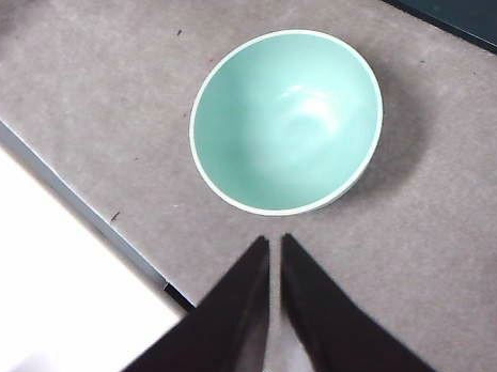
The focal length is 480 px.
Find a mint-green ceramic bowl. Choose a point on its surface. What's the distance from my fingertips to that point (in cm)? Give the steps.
Where the fingertips would meet: at (276, 251), depth ≈ 12.3 cm
Mint-green ceramic bowl: at (288, 121), depth ≈ 34.5 cm
Ahead = object depth - fingertip depth = 34.5 - 12.3 = 22.2 cm
Right of the fingertips ≈ 1.0 cm
Down from the fingertips ≈ -4.0 cm
Straight-line distance = √(ahead² + right² + down²) = √(22.2² + 1.0² + (-4.0)²) = 22.6 cm
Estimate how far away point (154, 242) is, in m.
0.35
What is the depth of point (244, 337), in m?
0.08
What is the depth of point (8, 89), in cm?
43.7
